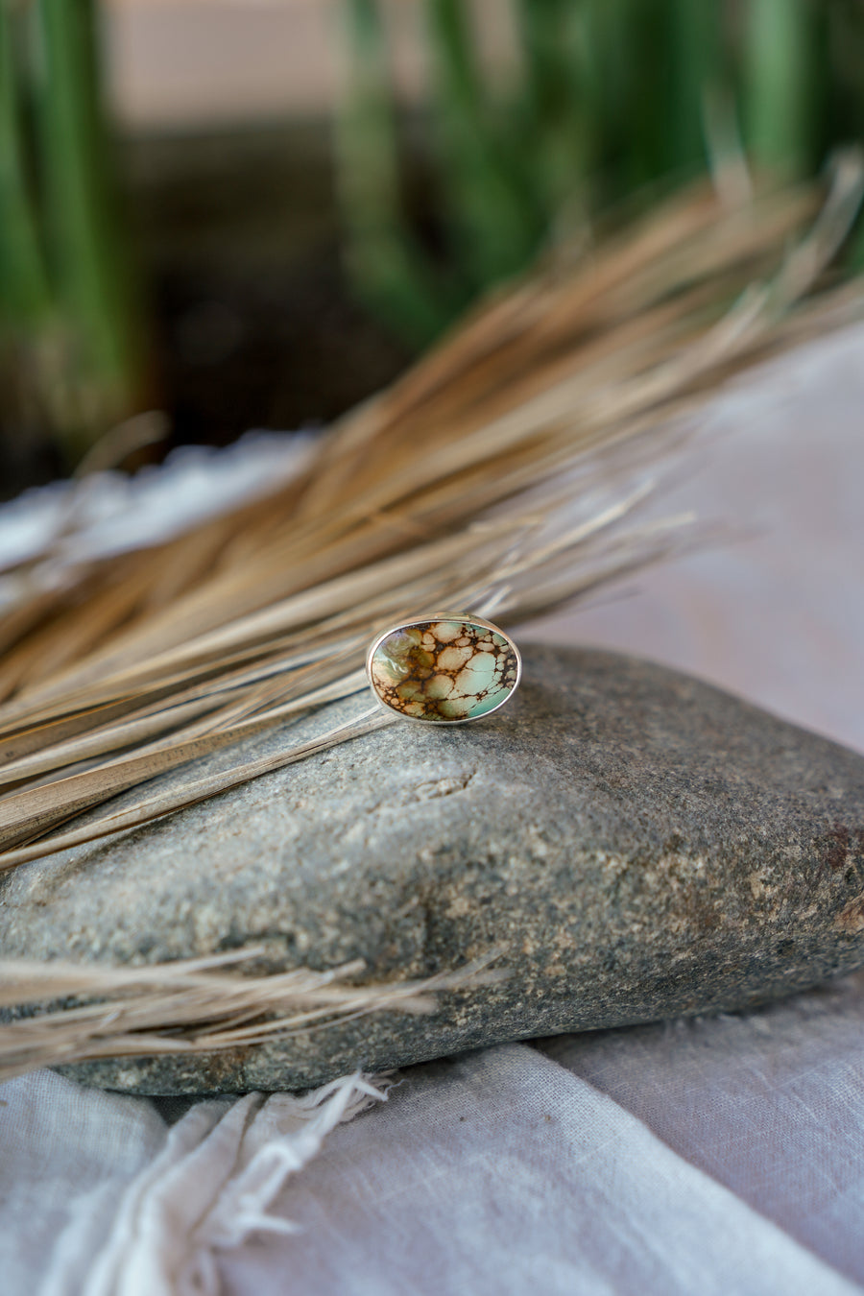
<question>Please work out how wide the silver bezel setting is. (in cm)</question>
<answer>~1.8cm</answer>
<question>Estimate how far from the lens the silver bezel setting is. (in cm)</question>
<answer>~16.6cm</answer>
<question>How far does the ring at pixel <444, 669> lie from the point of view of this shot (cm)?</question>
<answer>~16.5cm</answer>
